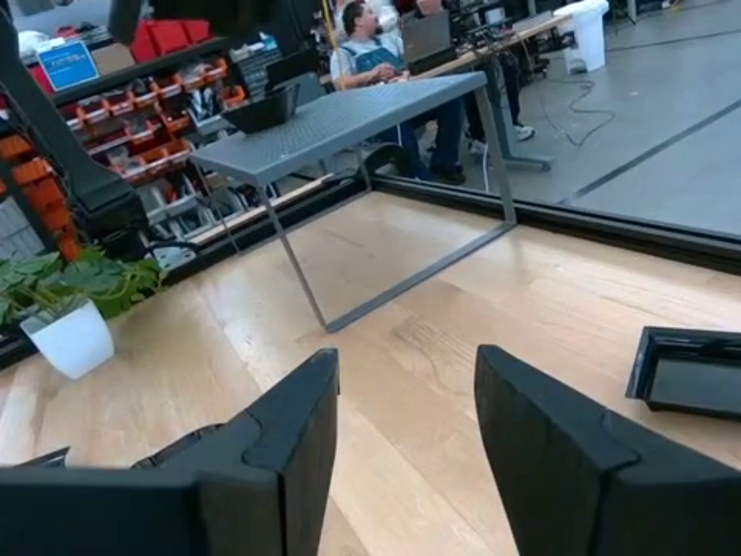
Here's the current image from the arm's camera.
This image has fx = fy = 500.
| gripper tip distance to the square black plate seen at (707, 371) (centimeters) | 24.2 |
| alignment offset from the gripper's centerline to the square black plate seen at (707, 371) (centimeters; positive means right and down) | [18.0, 8.4] |
